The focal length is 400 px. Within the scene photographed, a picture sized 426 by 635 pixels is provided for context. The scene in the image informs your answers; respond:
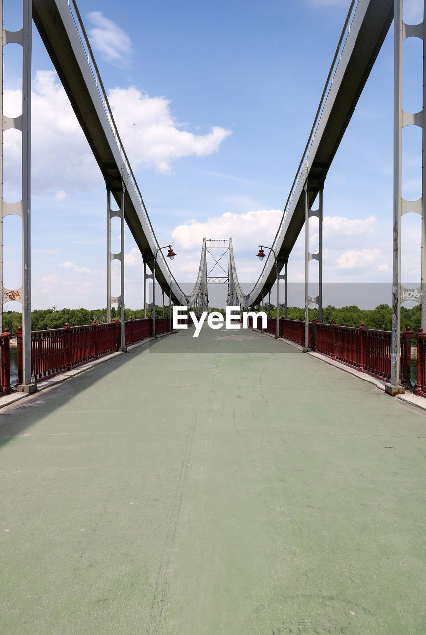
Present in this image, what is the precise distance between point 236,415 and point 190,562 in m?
3.30

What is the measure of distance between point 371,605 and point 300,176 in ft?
55.2

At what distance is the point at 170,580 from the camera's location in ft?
6.92

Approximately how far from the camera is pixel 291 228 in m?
21.1

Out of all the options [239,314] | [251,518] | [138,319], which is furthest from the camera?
[239,314]

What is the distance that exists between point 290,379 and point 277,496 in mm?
5671

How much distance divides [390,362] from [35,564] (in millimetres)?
7122

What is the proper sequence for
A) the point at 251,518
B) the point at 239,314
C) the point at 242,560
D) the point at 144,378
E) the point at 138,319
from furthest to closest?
the point at 239,314 → the point at 138,319 → the point at 144,378 → the point at 251,518 → the point at 242,560

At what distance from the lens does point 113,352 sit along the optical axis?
14219 millimetres

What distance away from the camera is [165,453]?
402 centimetres

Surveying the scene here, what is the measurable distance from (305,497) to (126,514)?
1362 mm

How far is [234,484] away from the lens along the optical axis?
3291 millimetres

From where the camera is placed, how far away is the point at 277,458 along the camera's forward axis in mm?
3902

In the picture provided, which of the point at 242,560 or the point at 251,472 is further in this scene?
the point at 251,472

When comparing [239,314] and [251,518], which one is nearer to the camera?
[251,518]

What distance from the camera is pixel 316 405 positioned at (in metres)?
6.21

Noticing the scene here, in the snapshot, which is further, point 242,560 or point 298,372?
point 298,372

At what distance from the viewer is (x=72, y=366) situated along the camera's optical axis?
9.99m

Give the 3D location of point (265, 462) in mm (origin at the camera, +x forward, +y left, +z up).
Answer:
(3791, -501, -1388)

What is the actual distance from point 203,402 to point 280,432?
1851 millimetres

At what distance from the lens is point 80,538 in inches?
98.7

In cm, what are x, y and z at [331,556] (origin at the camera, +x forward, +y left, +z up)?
(233, -70, -140)

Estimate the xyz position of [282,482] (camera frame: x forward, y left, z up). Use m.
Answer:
(3.34, -0.59, -1.40)
